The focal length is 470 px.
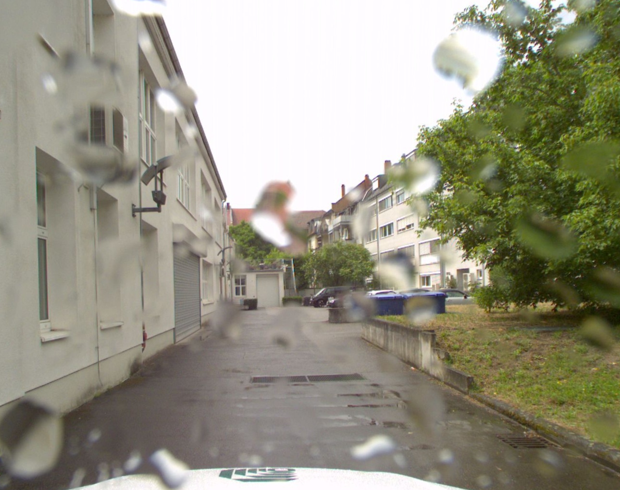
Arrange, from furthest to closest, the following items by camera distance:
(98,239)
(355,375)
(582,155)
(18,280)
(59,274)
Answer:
(355,375), (582,155), (98,239), (59,274), (18,280)

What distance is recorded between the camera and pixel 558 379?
685 centimetres

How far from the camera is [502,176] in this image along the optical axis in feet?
35.9

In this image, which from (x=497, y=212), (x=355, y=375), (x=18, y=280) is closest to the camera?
(x=18, y=280)

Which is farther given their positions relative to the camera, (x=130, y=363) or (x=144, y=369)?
(x=144, y=369)

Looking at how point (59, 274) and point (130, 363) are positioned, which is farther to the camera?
point (130, 363)

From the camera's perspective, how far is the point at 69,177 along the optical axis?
6400mm

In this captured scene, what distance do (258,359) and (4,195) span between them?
7640mm

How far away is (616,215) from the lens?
7.52 meters

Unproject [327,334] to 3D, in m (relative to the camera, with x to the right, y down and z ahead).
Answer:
(0.53, 3.19, 16.73)

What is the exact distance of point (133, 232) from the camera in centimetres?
946

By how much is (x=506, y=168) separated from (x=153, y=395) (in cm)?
752

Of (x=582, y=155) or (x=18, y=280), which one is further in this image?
(x=582, y=155)

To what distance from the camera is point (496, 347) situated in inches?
323

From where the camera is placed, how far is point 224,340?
15439mm

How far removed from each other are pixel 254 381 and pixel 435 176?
5992mm

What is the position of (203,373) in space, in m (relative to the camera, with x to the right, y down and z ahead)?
(-2.25, 2.63, 9.27)

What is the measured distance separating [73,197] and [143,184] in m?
3.05

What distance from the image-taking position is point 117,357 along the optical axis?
787 centimetres

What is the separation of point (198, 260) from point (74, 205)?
1428 cm

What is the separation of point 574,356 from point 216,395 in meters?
5.44

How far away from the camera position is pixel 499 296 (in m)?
11.5

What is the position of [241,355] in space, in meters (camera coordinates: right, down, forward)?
(-1.82, 2.82, 11.70)
